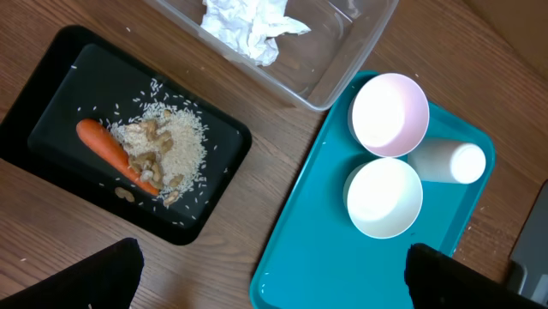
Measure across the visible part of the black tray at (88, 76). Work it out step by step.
True size ≈ 19.8 cm
Endpoints: (87, 199), (161, 76)
Apparent size = √((161 − 87)² + (199 − 76)²) = 144 px
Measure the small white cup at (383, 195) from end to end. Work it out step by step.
True size ≈ 11.9 cm
Endpoints: (371, 161), (398, 234)
Apparent size = √((398 − 371)² + (234 − 161)²) = 78 px
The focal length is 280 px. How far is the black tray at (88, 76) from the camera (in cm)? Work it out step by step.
Distance from the camera = focal length × true size / apparent size = 280 × 19.8 / 144 = 38.5 cm
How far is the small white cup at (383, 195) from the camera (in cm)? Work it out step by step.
Distance from the camera = focal length × true size / apparent size = 280 × 11.9 / 78 = 42.7 cm
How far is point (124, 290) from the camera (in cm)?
8.5
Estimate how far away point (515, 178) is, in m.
0.500
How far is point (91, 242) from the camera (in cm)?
39.1
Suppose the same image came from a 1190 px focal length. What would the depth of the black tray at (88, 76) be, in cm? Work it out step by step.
Distance from the camera = focal length × true size / apparent size = 1190 × 19.8 / 144 = 163.6 cm
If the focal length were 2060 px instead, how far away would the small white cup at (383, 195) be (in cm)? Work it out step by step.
Distance from the camera = focal length × true size / apparent size = 2060 × 11.9 / 78 = 314.3 cm
